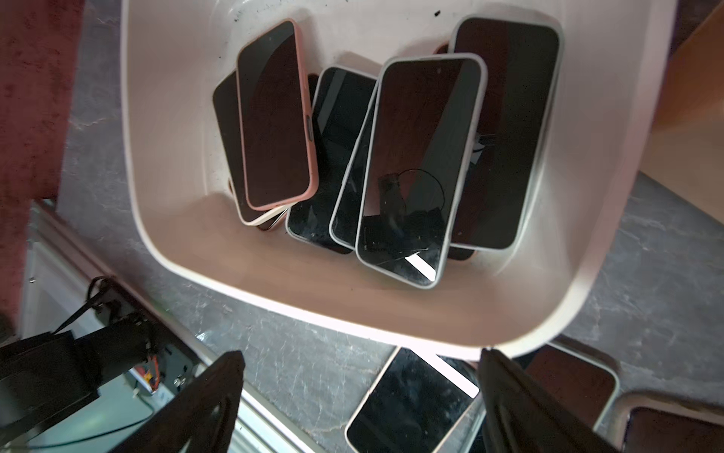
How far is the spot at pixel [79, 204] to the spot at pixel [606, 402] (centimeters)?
69.0 centimeters
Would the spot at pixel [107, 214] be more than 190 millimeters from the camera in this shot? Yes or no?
yes
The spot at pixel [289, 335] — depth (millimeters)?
297 millimeters
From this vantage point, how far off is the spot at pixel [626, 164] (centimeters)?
12.4 centimeters
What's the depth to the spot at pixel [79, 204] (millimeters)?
405 millimeters
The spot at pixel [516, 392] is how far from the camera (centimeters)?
7.3 centimeters
